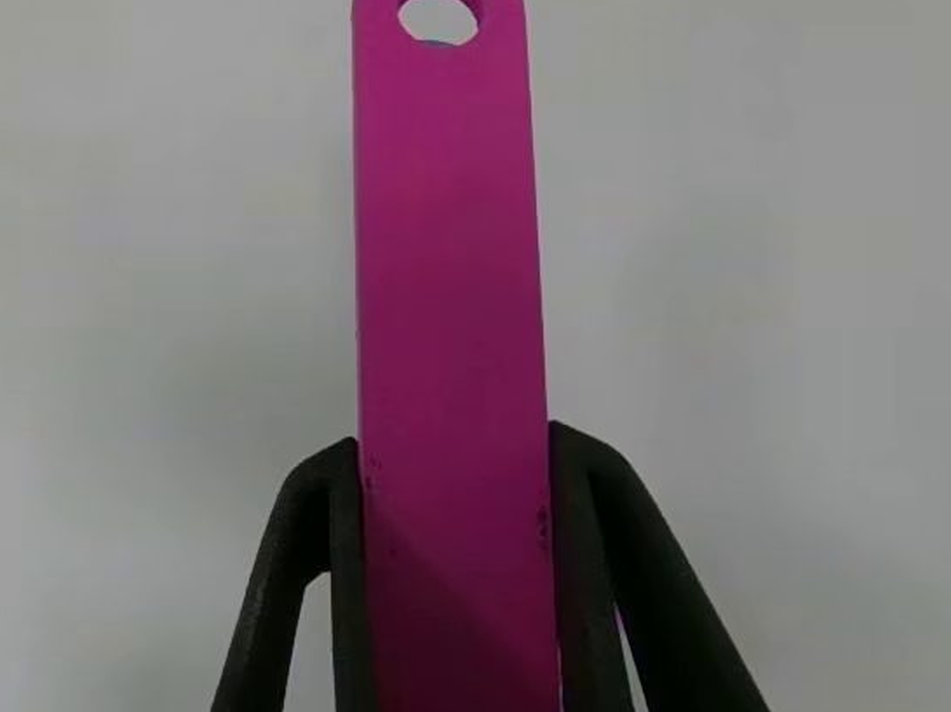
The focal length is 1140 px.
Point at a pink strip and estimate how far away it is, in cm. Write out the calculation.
Location: (460, 571)
Endpoints: (365, 487), (548, 478)
Size in the image = sqrt((548 - 365)^2 + (487 - 478)^2) = 183 px
Physical size: about 2.0 cm
Distance from the camera = focal length * physical size / size in the image = 1140 * 2.0 / 183 = 12.5 cm
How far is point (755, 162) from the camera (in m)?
0.242
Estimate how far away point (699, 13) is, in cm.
25.0
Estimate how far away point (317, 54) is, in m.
0.227
